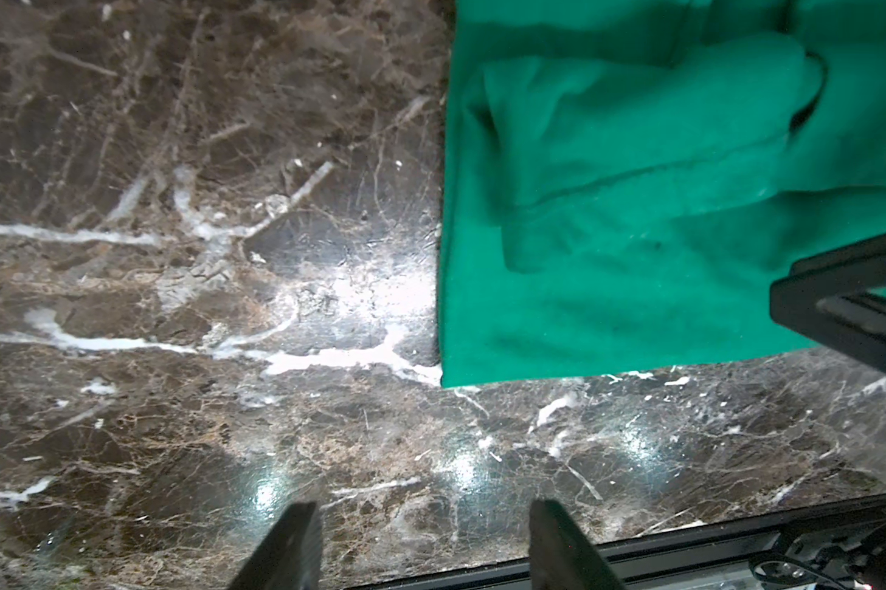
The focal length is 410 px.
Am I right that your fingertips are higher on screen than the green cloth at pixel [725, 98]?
No.
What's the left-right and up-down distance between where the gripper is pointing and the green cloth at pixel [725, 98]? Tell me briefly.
9.2 centimetres right and 8.1 centimetres up.
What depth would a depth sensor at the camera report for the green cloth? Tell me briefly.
12.4 centimetres, roughly.
